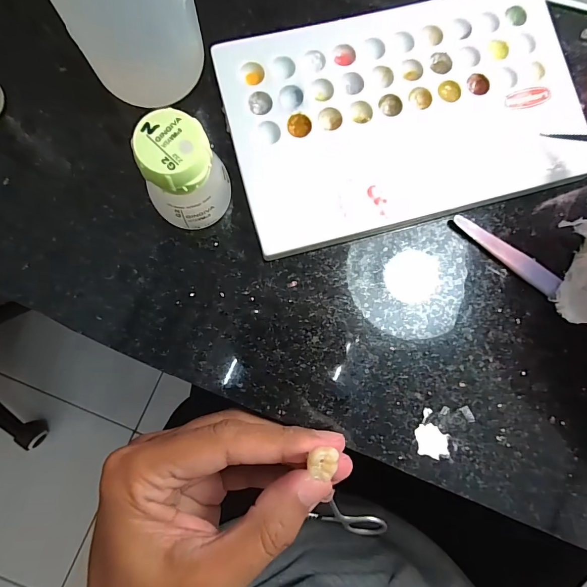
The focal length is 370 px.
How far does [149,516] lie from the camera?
135 mm

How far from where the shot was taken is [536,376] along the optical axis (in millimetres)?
167

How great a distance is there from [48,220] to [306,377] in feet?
0.42

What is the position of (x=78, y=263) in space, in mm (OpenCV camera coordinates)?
(-91, -12, 157)

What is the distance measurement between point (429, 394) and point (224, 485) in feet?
0.36

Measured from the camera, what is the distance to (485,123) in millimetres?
171

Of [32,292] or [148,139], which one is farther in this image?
[32,292]

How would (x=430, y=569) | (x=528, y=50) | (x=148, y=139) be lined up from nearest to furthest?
(x=148, y=139) < (x=528, y=50) < (x=430, y=569)

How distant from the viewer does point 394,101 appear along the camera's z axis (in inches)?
6.60

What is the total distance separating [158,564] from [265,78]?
19.7 centimetres

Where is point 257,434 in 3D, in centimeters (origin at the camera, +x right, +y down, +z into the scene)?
(-1.4, 5.4, 14.0)

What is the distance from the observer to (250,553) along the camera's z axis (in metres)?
0.13

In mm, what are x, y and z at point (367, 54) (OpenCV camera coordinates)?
(32, -105, 170)

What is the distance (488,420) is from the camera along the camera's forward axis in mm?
163

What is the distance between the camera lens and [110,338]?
0.15 meters

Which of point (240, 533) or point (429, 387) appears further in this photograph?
point (429, 387)

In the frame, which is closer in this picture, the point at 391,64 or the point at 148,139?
the point at 148,139

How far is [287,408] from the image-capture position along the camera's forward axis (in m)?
0.16

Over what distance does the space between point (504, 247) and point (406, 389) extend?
7.7 centimetres

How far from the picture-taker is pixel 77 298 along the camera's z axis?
15.5cm

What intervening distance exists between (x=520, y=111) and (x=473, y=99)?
0.071 ft

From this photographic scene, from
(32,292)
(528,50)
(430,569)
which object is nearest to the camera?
(32,292)

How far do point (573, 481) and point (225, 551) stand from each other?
0.15m
